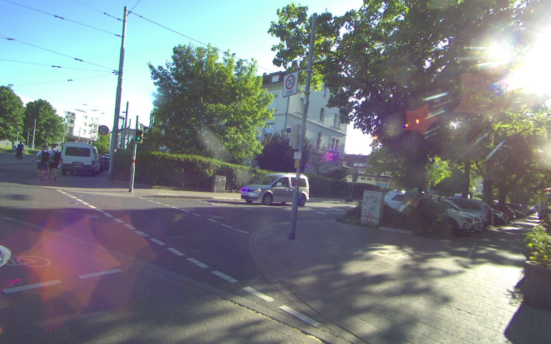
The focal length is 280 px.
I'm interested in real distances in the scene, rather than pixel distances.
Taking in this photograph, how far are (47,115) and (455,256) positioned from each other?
96.1 meters

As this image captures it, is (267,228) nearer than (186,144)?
Yes

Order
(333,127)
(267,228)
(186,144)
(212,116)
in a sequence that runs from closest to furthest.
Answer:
(267,228), (186,144), (212,116), (333,127)

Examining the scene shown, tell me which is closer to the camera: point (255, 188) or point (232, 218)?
point (232, 218)

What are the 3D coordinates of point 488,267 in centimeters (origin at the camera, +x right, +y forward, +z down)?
(504, 673, 202)

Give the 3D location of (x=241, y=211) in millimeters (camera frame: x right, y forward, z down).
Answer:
(-1464, 11616, 1272)

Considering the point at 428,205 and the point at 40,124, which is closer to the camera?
the point at 428,205

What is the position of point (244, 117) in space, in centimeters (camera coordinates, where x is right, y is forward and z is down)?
(-229, 2003, -423)

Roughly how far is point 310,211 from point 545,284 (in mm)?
11139

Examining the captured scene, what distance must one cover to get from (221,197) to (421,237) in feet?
34.7

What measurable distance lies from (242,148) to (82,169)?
35.5 feet

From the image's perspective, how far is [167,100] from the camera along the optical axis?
20.6m

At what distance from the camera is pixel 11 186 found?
11.0m

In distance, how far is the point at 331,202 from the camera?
23827 millimetres

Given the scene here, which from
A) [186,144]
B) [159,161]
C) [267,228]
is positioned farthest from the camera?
[186,144]

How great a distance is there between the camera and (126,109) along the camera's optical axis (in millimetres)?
34163

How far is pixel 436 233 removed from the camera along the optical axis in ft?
33.4

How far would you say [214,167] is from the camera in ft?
59.0

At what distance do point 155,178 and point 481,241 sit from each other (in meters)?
15.4

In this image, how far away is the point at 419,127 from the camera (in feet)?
30.0

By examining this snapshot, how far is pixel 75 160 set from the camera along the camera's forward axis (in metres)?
19.0

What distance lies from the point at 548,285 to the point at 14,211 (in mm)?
10416

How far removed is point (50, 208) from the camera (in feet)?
24.7
